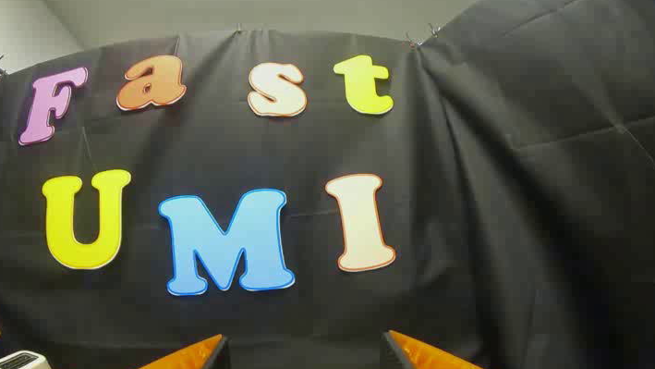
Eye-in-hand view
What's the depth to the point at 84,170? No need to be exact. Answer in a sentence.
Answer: The z-distance from the camera to the point at 84,170 is 65 centimeters.
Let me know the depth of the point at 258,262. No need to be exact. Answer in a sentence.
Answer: The point at 258,262 has a depth from the camera of 72 centimeters.
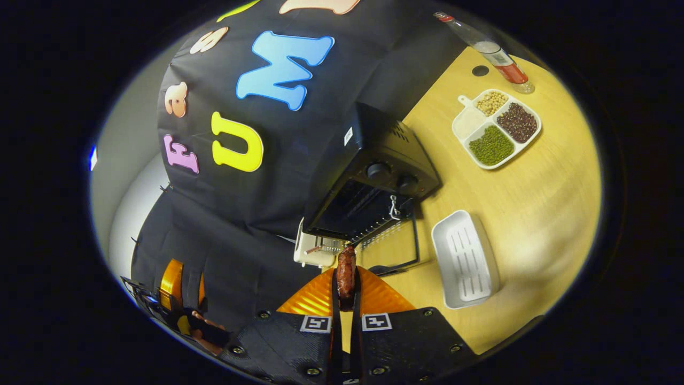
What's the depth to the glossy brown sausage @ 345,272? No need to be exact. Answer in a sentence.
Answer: The z-distance from the camera to the glossy brown sausage @ 345,272 is 10 centimeters.
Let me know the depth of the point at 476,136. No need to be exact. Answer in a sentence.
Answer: The point at 476,136 has a depth from the camera of 20 centimeters.
